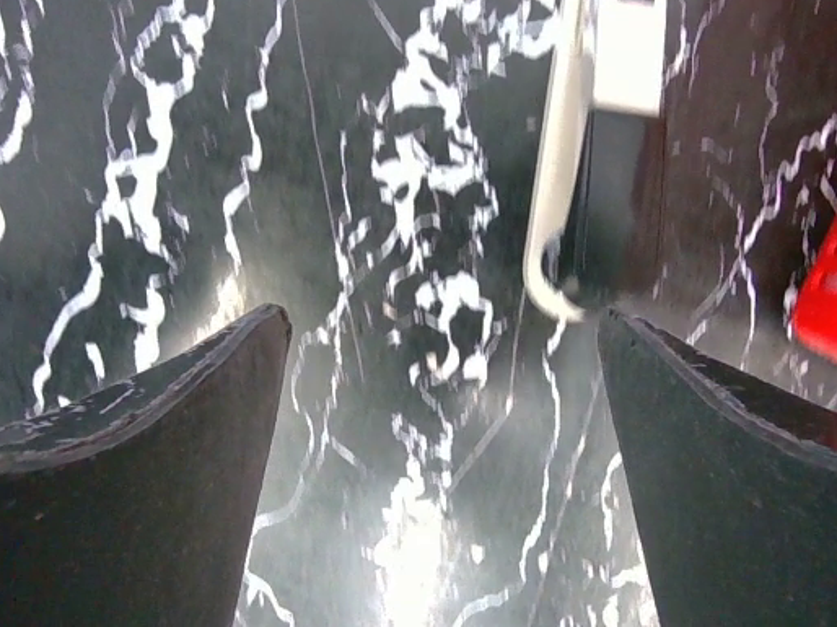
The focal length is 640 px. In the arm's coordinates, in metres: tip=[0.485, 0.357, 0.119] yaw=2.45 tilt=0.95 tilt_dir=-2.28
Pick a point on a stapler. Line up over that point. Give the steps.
Stapler: pixel (596, 212)
Where the gripper would land: (441, 312)
Error right in the picture ≈ 0.049 m
Error up in the picture ≈ 0.032 m
Picture right, in the arm's axes = (cos(yaw), sin(yaw)) = (cos(2.45), sin(2.45)) = (-0.770, 0.638)
Picture up, in the arm's axes = (-sin(yaw), cos(yaw)) = (-0.638, -0.770)
Move = error right · picture right + error up · picture up = 0.049 · (-0.770, 0.638) + 0.032 · (-0.638, -0.770) = (-0.058, 0.007) m
New position = tip + move = (0.485, 0.357) + (-0.058, 0.007) = (0.427, 0.364) m
Length of the move = √((-0.058)² + 0.007²) = 0.058 m
Lined up already (within 0.02 m)? 0.058 ≥ 0.02, so no
